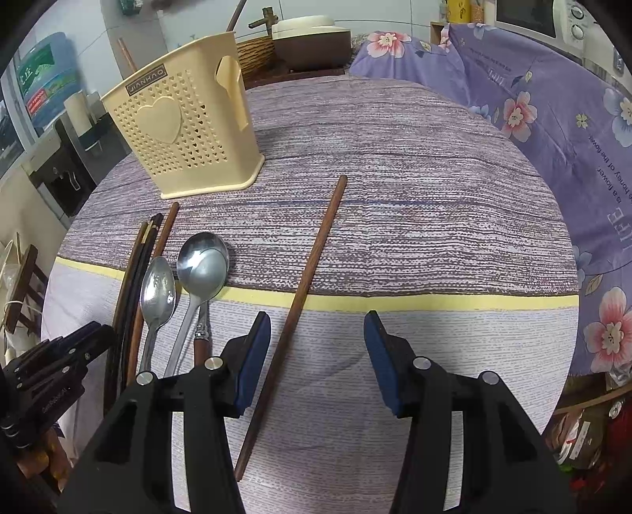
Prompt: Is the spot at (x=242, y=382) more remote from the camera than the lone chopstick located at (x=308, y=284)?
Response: No

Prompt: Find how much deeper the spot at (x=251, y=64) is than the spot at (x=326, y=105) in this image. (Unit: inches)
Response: 10

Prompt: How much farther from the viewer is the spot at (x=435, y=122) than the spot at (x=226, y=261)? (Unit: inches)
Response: 4

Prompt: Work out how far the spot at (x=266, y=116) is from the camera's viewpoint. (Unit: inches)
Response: 14

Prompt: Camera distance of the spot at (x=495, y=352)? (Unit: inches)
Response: 4

